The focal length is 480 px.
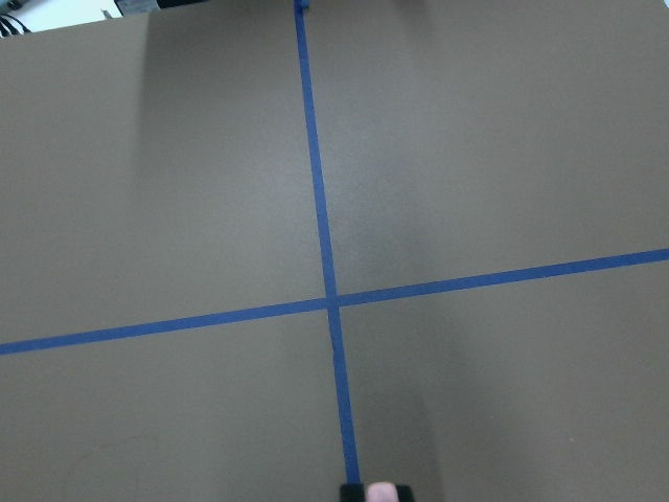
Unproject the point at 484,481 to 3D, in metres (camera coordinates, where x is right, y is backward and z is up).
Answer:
(0.108, -0.352, -0.169)

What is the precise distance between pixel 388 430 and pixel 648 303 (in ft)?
0.770

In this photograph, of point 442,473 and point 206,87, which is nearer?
point 442,473

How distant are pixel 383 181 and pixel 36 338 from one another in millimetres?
346

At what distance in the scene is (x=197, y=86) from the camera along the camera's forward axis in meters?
0.534

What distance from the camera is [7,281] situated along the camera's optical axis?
18.01 inches

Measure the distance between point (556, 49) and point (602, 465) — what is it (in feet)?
1.316

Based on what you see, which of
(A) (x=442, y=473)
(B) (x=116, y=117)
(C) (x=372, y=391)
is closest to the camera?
(A) (x=442, y=473)

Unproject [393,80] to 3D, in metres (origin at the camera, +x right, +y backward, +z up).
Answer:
(0.061, -0.512, 0.179)

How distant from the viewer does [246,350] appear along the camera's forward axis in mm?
408

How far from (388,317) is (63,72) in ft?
1.557

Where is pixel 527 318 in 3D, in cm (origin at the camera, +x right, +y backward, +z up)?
(15.7, -39.7, -5.7)

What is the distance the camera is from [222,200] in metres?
0.471

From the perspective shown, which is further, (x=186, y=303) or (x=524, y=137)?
(x=524, y=137)

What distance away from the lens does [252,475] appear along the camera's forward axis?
36.9 centimetres

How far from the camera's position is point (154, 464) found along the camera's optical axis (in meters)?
0.379

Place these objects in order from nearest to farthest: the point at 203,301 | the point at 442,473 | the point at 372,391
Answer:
1. the point at 442,473
2. the point at 372,391
3. the point at 203,301

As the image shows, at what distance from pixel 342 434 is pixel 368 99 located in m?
0.328

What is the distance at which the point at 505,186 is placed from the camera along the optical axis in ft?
1.469

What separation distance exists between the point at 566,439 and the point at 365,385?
15.3cm

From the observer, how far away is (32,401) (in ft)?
1.341

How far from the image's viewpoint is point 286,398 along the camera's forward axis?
1.277 feet

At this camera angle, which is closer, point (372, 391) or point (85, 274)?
point (372, 391)
